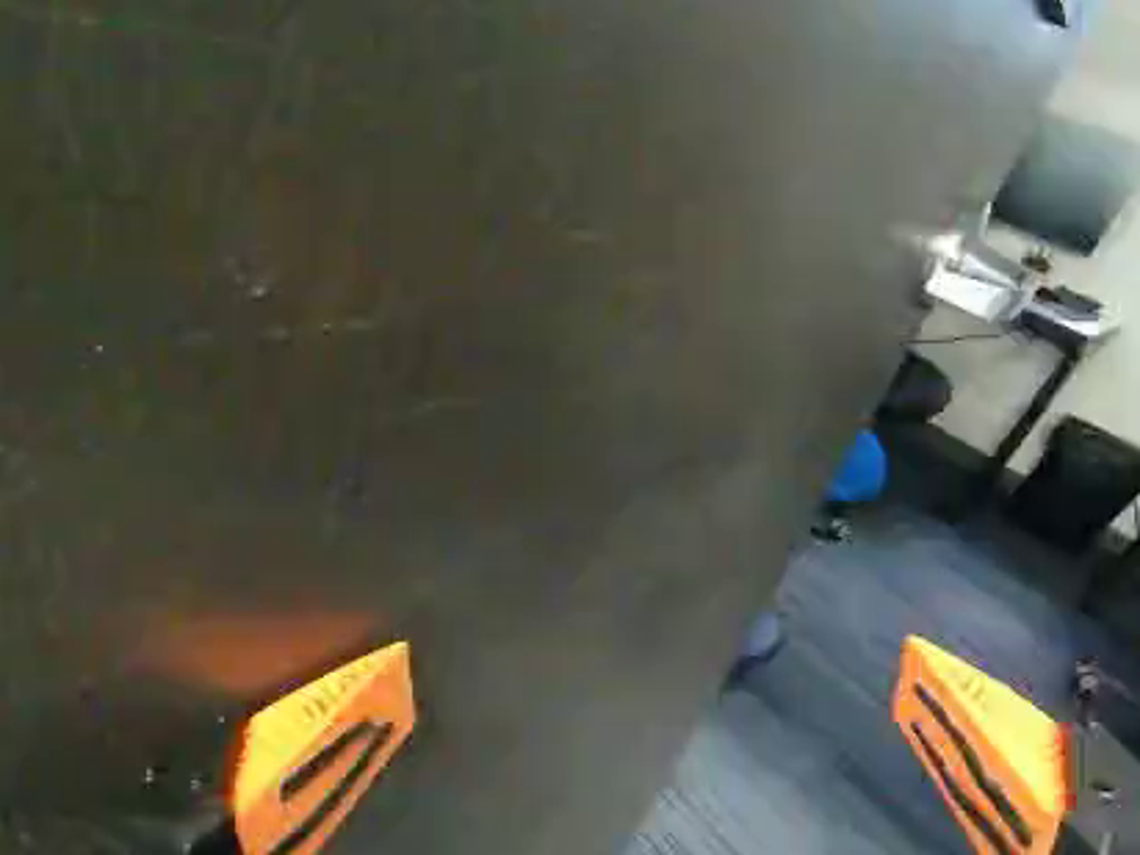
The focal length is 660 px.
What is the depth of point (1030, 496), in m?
2.469
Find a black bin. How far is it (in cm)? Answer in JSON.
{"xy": [1088, 477], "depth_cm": 229.8}
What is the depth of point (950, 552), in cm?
218.0
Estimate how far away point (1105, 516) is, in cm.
234.6
